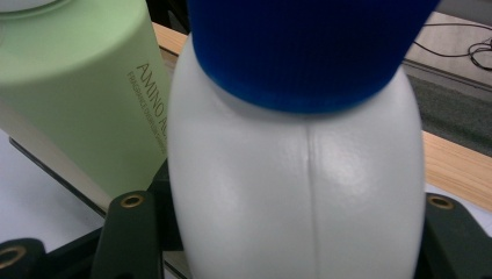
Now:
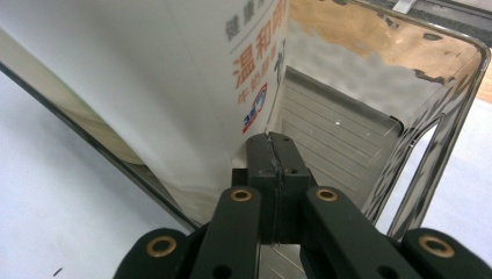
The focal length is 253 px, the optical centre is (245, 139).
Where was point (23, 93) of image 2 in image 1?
[39, 171]
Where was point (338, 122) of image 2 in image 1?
hidden
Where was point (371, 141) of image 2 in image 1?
hidden
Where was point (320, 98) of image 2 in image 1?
hidden
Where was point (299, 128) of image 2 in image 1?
hidden
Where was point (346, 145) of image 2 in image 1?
hidden
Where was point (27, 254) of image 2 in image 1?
out of view
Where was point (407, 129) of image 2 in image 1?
hidden
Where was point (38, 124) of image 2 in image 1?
[54, 201]
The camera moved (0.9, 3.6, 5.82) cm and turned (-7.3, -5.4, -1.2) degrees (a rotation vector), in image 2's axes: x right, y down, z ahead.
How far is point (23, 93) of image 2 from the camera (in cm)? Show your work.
Match in image 1: (39, 171)
Lens distortion: small
With the camera's turn undone = (39, 171) rotated by (7.3, 5.4, 1.2) degrees = (77, 134)
Disparity in x = 77 - 23 = 54 px
Pixels from centre = 77 - 245 = -168 px
Depth = (focal length * move right - pixels from centre * move ahead) / disparity = (253 * 0.9 - (-168) * 5.82) / 54 = (227.7 - (-977.76)) / 54 = 1205.46 / 54 = 22.3 cm
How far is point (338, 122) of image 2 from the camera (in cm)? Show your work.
Match in image 1: hidden, so can't triangulate
Depth by eye ≈ 19.3 cm
